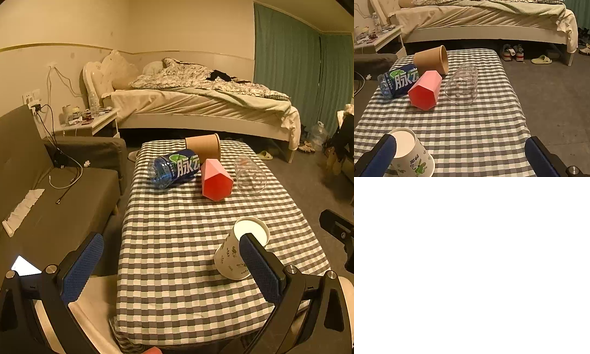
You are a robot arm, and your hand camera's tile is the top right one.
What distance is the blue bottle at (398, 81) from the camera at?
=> 37.0 cm.
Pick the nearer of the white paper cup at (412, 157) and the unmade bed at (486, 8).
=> The white paper cup.
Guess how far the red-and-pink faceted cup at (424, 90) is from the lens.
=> 31.9 cm.
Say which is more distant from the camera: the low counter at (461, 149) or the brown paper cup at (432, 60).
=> The brown paper cup.
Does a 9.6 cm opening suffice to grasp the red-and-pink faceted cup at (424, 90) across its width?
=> Yes.
